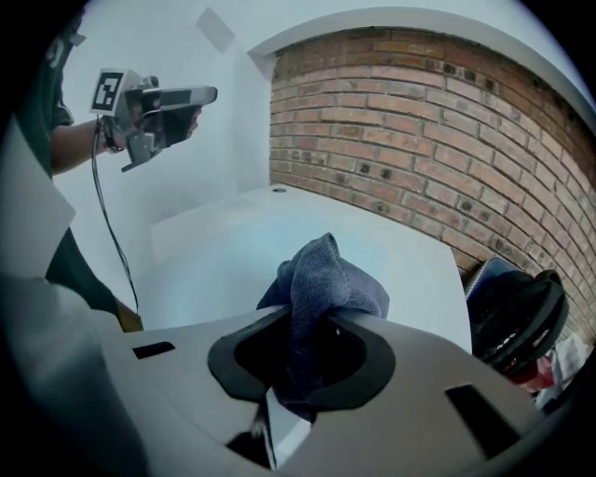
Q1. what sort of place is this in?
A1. It's indoors, at a white table next to a red brick wall.

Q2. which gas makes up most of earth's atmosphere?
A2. Nitrogen

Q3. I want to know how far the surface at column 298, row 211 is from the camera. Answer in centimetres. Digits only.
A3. 45.3

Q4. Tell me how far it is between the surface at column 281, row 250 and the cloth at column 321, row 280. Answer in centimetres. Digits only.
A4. 21.2

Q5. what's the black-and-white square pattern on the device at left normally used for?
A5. Visual tracking by a camera

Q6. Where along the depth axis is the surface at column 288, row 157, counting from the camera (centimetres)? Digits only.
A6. 62.7

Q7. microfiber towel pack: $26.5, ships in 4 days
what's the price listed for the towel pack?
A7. The towel pack is listed at $26.5.

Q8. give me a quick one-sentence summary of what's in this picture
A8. A gripper holds a bunched dark blue cloth over a white table, while a person on the left holds another gripper-like device with a square marker on it.

